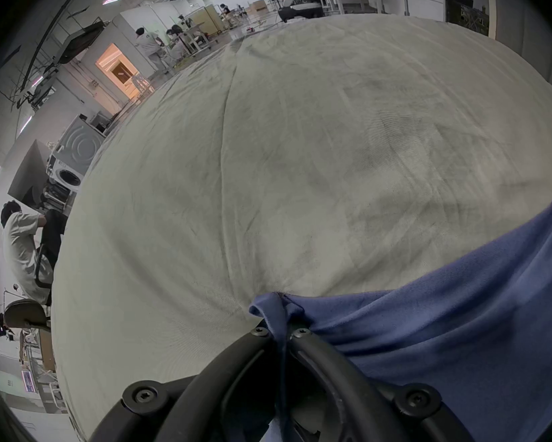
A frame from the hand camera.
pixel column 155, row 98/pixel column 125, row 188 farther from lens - Pixel column 155, row 98.
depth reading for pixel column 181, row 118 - 9.2 in.
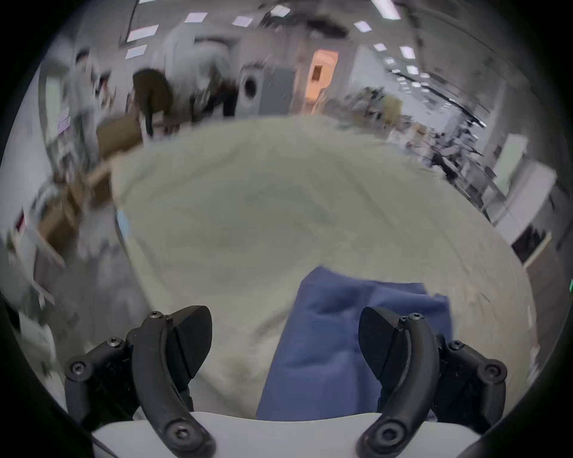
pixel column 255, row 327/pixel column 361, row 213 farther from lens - Pixel column 361, row 213.
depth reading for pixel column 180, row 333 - 2.4 in.
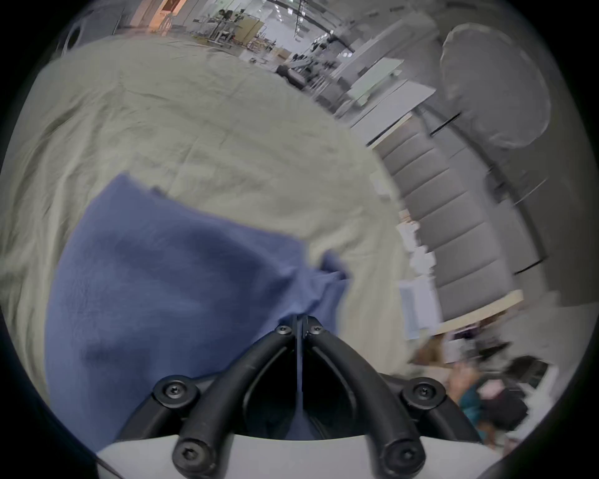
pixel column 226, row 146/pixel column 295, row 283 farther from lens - Pixel column 226, row 146.
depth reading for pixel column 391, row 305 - 11.7 in.
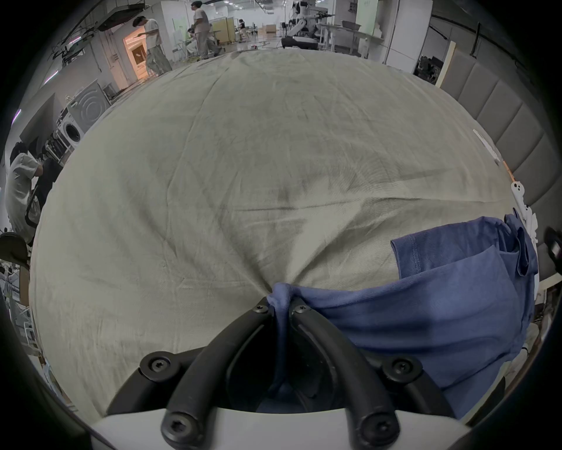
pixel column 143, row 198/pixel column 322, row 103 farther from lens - Pixel column 322, row 103.
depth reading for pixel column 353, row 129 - 6.2 in.
